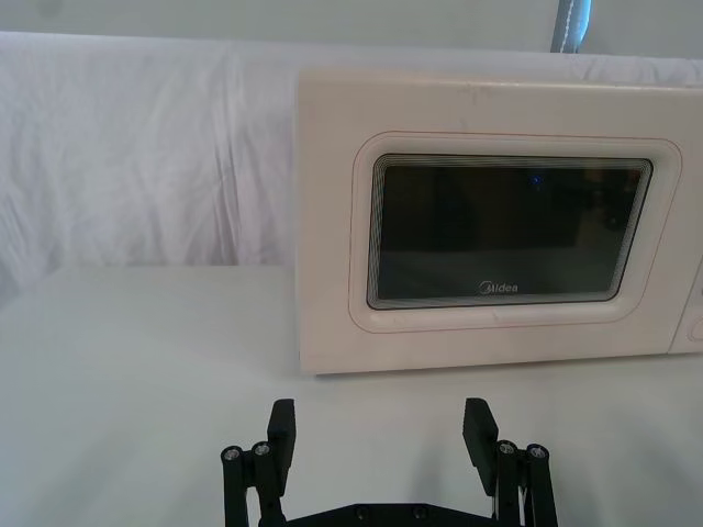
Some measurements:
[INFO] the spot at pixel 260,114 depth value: 0.631 meters.
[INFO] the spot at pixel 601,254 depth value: 0.377 meters.
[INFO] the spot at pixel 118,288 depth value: 0.568 meters.
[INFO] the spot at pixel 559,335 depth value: 0.393 meters.
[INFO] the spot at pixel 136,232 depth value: 0.678 meters.
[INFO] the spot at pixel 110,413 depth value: 0.354 meters.
